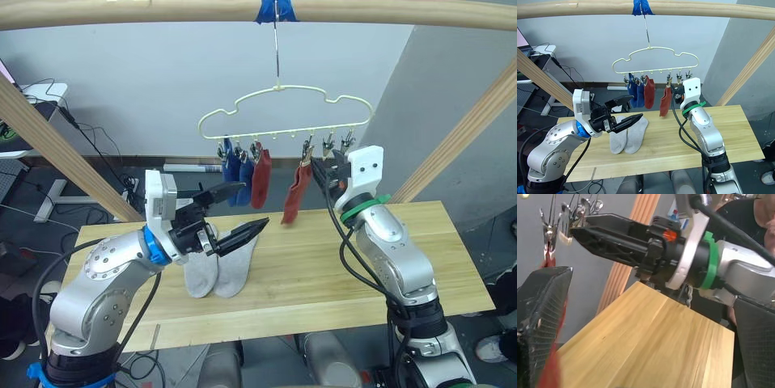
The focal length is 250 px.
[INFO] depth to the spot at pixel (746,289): 256 mm
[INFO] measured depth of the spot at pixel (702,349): 592 mm
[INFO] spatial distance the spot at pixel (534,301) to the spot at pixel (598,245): 161 mm
